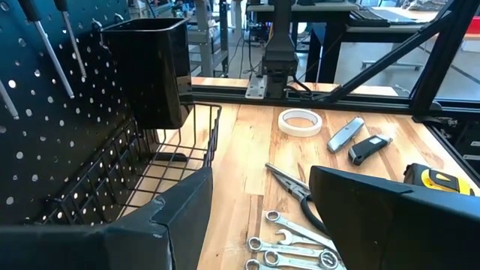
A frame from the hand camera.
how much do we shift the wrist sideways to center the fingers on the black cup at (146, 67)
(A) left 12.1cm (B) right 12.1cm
(A) left 12.1cm

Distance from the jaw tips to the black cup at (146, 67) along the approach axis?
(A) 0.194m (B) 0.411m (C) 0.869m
(A) 0.194m

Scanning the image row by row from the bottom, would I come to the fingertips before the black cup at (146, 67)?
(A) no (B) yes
(B) yes

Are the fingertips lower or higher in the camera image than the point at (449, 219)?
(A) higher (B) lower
(A) higher

